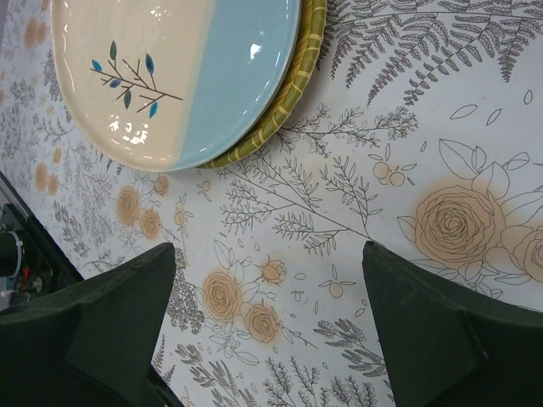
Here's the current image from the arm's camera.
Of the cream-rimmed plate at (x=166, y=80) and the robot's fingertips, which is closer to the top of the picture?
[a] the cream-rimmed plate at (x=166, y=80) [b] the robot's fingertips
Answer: a
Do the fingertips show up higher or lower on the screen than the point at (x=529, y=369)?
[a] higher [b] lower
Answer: a
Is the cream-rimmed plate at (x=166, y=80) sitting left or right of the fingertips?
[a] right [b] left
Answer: b
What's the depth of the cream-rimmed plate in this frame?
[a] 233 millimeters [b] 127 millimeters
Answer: a
